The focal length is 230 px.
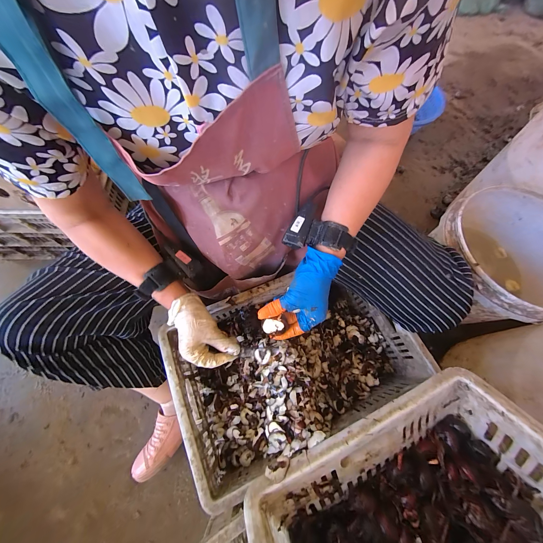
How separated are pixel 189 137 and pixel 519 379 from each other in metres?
0.668

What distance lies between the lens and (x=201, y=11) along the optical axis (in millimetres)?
143

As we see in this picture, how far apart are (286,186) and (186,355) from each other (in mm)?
292

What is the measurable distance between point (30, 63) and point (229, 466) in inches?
23.39

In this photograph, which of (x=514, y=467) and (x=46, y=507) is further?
(x=46, y=507)

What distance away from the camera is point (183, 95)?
6.94 inches

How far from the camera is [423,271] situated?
0.392 meters

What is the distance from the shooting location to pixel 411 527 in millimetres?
326

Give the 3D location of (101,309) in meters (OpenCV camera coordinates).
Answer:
(-0.277, 0.062, 0.378)

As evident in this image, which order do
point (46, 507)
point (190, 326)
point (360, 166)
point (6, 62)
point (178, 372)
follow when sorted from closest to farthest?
point (6, 62) → point (360, 166) → point (190, 326) → point (178, 372) → point (46, 507)

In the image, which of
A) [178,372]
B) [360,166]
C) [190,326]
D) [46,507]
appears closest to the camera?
[360,166]

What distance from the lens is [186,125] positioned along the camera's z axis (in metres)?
0.207

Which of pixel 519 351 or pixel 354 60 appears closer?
pixel 354 60

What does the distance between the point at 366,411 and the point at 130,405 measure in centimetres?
61.2

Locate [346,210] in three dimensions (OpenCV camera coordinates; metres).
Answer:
(0.100, -0.082, 0.309)

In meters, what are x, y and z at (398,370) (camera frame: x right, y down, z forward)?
(0.299, 0.234, 0.547)

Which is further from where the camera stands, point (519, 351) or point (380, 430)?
point (519, 351)

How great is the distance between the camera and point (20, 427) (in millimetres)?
625

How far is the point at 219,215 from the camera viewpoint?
1.089 feet

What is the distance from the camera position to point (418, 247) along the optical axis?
0.402 metres

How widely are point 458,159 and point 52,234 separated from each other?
5.095 ft

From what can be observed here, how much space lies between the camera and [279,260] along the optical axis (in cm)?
46.0

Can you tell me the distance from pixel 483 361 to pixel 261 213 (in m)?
0.608
